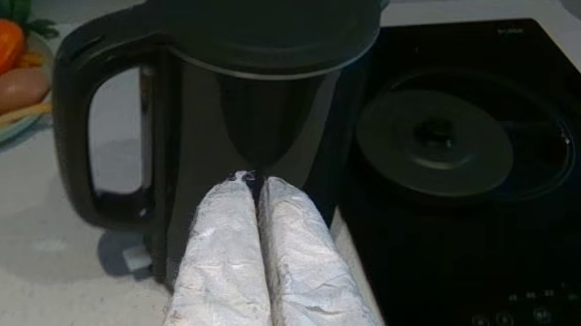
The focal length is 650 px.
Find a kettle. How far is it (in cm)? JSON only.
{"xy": [247, 36], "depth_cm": 34.6}
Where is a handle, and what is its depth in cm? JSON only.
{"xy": [113, 43], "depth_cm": 35.1}
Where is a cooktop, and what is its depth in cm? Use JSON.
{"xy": [545, 261], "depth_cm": 53.3}
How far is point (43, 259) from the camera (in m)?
0.523
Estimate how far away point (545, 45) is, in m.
0.739
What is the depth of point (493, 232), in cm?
55.2
